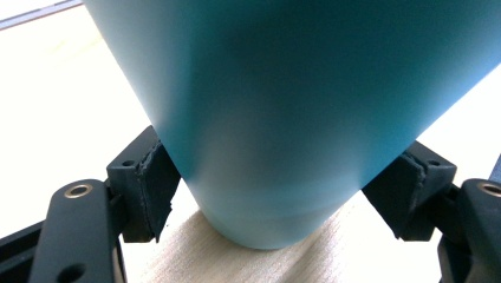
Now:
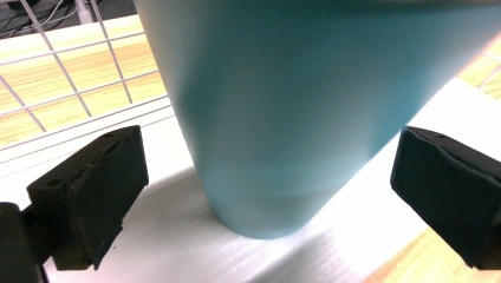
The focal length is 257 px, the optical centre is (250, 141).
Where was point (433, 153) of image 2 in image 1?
on the gripper
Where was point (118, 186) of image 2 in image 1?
on the gripper
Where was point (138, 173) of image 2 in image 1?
on the gripper
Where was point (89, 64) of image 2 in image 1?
out of view
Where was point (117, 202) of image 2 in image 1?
on the gripper
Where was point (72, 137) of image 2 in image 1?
out of view
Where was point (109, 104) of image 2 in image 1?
out of view
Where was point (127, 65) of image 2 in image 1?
out of view
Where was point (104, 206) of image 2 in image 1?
on the gripper
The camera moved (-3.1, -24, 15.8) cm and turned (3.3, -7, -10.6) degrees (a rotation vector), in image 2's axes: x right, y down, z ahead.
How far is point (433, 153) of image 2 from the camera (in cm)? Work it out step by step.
In image 1: it moves with the camera, so can't triangulate
Depth by eye ≈ 7.0 cm
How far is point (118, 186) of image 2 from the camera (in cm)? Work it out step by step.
In image 1: it moves with the camera, so can't triangulate
Depth by eye ≈ 7.2 cm
